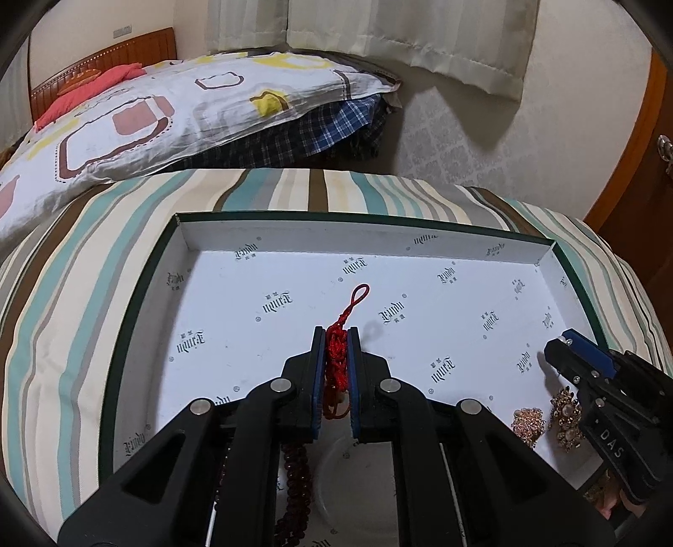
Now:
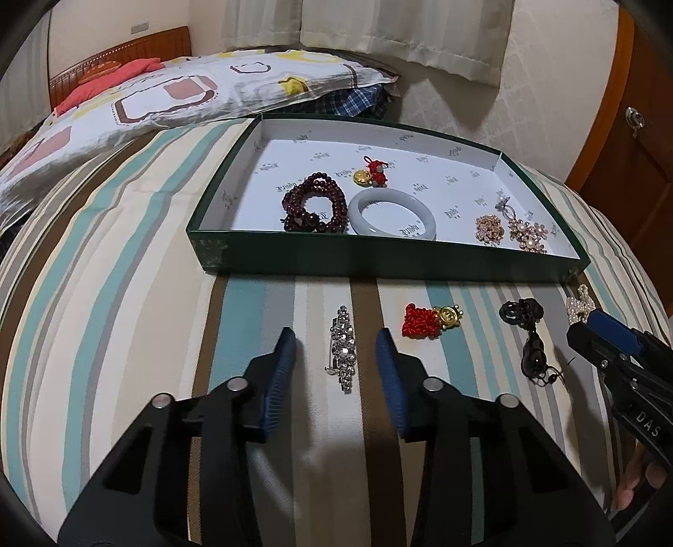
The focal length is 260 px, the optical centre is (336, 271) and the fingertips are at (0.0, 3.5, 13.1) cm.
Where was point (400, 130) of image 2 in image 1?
[414, 228]
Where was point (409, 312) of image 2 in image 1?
out of view
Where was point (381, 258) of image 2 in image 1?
out of view
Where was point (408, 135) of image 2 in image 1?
[429, 236]
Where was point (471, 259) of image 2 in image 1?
out of view
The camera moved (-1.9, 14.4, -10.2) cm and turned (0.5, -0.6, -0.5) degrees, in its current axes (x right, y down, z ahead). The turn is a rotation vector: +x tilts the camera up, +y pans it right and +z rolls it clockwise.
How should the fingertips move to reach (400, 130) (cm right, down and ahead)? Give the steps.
Match in image 1: (414, 228)
Lens distortion: too large to triangulate
Depth by eye ≈ 27.6 cm
Right of the camera ≈ 7.7 cm
Down from the camera ≈ -17.2 cm
From the fingertips = (right, down, depth) - fingertips = (7.7, -17.2, 27.6) - (0.0, 3.5, 13.1) = (7.7, -20.7, 14.5) cm
Would closing now pinch that exact spot? no
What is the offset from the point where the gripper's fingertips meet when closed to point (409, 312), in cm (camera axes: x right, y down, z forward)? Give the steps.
Match in image 1: out of view, so can't triangulate
Depth by eye ≈ 13.8 cm
Right of the camera = (x - centre x) × depth / focal length = (409 - 336) × 13.8 / 260 = 3.9 cm
Down from the camera = (y - centre y) × depth / focal length = (312 - 271) × 13.8 / 260 = 2.2 cm
From the fingertips = (right, down, depth) - fingertips = (3.9, 2.2, 13.8) - (0.0, 3.5, 13.1) = (3.9, -1.3, 0.7) cm
Would closing now pinch that exact spot? maybe
